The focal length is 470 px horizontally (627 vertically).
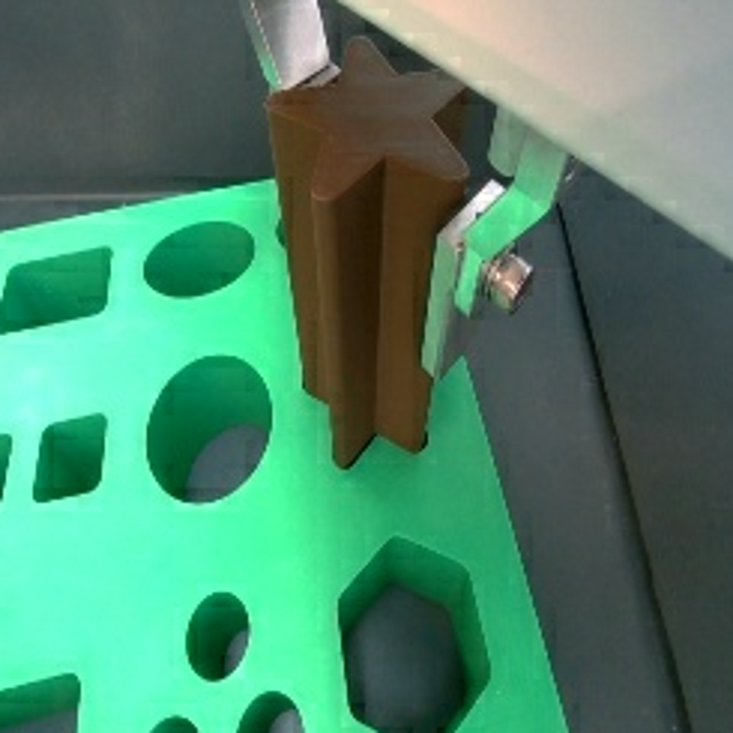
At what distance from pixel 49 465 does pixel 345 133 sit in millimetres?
169

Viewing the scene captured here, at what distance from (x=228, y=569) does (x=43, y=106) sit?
265 mm

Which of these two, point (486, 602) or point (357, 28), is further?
point (357, 28)

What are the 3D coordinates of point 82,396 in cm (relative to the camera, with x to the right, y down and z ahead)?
(-12.4, 1.0, 20.0)

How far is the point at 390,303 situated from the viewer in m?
0.137

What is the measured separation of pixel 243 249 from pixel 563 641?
213 millimetres

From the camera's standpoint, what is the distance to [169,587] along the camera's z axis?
167 millimetres

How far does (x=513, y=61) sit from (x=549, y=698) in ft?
0.485

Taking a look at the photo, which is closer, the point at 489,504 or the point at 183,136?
the point at 489,504

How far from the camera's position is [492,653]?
0.159 m

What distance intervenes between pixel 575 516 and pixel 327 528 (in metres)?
0.131

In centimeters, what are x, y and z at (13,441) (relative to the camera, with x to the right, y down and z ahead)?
(-14.8, 2.4, 19.1)

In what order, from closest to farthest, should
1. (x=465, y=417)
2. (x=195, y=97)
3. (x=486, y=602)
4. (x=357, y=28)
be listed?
(x=486, y=602)
(x=465, y=417)
(x=357, y=28)
(x=195, y=97)

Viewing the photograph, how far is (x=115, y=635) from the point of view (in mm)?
160

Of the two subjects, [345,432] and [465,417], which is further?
[465,417]

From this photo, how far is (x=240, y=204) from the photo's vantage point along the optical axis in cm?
25.0

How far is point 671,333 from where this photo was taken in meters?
0.238

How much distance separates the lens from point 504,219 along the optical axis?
0.105m

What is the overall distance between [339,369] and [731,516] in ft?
0.586

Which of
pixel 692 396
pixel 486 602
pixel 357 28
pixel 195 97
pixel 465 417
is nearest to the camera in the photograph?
pixel 486 602

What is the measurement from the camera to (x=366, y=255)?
124 millimetres

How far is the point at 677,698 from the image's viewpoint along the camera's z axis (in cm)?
19.9

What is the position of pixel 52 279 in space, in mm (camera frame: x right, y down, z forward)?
(-167, -35, 242)
